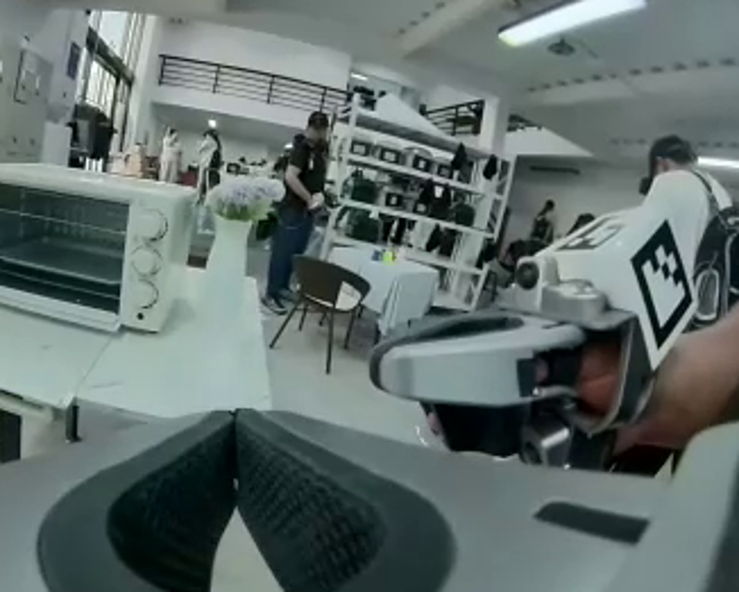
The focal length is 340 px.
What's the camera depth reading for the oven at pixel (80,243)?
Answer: 0.62m
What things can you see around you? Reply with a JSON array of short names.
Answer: ["toaster oven", "white vase", "flowers", "white table", "chair", "table with a pale cloth", "shelving unit", "people", "railing", "ceiling light", "gripper with a black-and-white marker"]
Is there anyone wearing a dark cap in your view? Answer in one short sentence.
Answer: Yes, someone in a dark cap is in view.
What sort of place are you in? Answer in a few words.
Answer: A large indoor workspace
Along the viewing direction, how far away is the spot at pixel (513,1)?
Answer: 2.15m
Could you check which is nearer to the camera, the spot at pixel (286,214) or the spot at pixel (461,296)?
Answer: the spot at pixel (286,214)
